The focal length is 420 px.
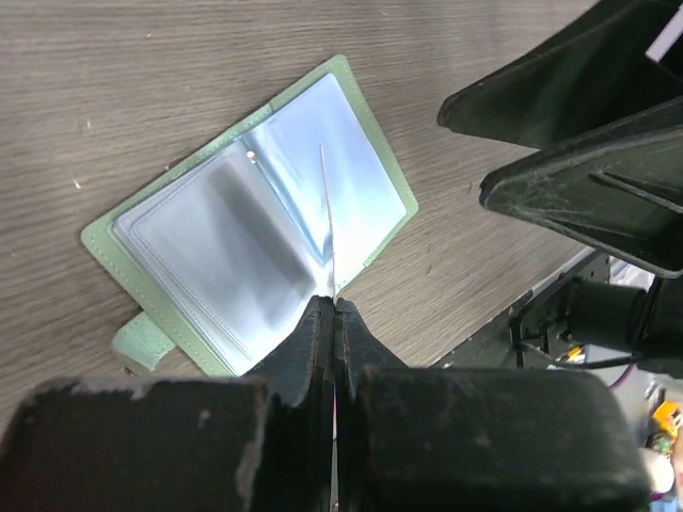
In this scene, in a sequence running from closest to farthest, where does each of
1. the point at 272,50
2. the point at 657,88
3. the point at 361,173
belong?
the point at 657,88 → the point at 272,50 → the point at 361,173

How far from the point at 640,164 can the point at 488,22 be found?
0.736 ft

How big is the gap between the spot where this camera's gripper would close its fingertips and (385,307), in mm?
122

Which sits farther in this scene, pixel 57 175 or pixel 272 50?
pixel 272 50

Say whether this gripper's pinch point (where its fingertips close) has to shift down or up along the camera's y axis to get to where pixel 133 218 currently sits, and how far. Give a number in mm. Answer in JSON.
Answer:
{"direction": "up", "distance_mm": 35}

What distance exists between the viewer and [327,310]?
12.7 centimetres

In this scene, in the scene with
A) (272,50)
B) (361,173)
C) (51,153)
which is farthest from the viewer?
(361,173)

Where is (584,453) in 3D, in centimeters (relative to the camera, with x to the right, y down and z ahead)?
(1.8, 1.4, 3.0)

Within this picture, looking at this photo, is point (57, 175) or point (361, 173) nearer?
point (57, 175)

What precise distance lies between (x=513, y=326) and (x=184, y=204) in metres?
0.30

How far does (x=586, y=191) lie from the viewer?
0.14 metres

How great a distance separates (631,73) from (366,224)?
0.464 feet

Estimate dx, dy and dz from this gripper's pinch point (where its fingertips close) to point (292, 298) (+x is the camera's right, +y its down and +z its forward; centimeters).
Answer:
(-2.2, 0.2, 6.6)

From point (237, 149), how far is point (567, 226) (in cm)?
13.9

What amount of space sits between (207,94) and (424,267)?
6.81 inches

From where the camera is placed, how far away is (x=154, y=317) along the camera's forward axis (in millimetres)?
178

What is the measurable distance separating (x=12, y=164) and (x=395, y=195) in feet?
0.61

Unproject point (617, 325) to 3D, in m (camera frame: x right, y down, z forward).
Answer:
(0.240, 0.059, 0.363)

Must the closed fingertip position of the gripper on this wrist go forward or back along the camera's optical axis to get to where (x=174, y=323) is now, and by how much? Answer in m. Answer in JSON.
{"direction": "forward", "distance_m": 0.034}

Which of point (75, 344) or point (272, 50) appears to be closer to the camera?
point (75, 344)

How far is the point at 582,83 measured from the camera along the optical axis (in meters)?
0.18

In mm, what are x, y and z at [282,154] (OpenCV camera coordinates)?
(-29, -51, 203)

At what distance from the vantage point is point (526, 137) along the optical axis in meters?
0.20

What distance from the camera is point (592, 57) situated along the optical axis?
0.564 feet

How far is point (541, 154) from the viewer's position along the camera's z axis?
138mm

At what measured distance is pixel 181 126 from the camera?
0.588 feet

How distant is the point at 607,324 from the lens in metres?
0.37
